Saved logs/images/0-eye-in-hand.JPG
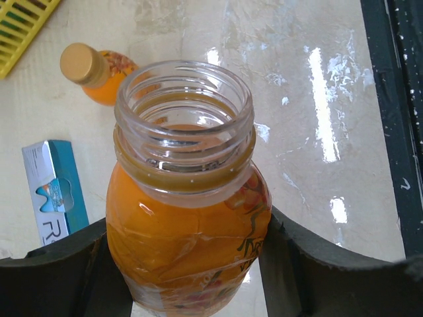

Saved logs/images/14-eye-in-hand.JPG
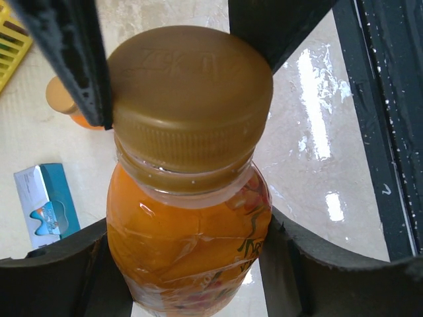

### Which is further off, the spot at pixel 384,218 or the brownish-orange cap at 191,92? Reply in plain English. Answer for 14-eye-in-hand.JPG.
Seen from the camera, of the spot at pixel 384,218 and the brownish-orange cap at 191,92 the further one is the spot at pixel 384,218.

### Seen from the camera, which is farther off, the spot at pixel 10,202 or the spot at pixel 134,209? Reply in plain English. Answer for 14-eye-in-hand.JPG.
Looking at the spot at pixel 10,202 and the spot at pixel 134,209, the one further back is the spot at pixel 10,202.

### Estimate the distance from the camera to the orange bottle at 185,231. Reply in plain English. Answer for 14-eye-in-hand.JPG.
The range from the camera to the orange bottle at 185,231 is 7.6 centimeters.

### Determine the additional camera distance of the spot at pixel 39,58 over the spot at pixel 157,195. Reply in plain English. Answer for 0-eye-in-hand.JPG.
Along the optical axis, the spot at pixel 39,58 lies beyond the spot at pixel 157,195 by 32.8 centimeters.

